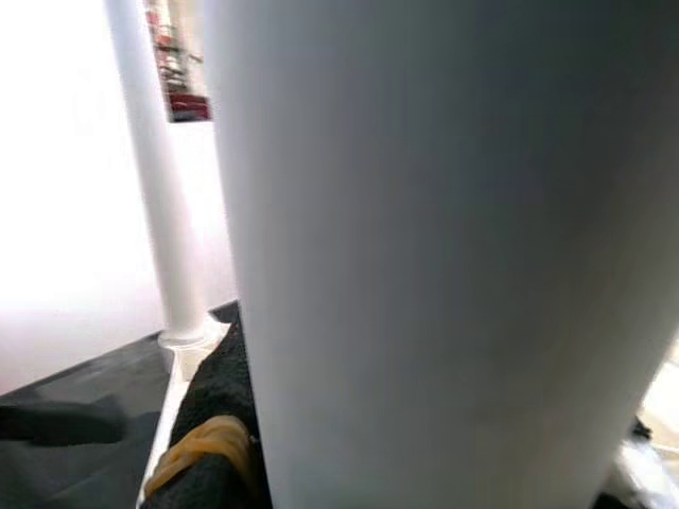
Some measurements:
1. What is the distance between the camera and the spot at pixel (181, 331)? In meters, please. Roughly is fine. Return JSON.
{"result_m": 0.38}
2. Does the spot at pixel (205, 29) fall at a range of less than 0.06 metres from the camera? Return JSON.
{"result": true}
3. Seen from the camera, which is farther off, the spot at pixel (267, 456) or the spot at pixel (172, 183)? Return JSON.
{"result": "spot at pixel (172, 183)"}
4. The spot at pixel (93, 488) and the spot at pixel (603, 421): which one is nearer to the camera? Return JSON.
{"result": "spot at pixel (603, 421)"}
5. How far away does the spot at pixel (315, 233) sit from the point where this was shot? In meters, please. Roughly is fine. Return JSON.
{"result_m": 0.05}
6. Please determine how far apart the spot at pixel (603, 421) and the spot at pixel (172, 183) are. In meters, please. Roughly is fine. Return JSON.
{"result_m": 0.35}
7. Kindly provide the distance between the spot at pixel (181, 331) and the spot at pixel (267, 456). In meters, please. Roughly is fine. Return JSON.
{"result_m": 0.34}
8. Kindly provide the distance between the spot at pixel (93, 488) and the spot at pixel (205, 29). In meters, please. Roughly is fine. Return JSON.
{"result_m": 0.35}
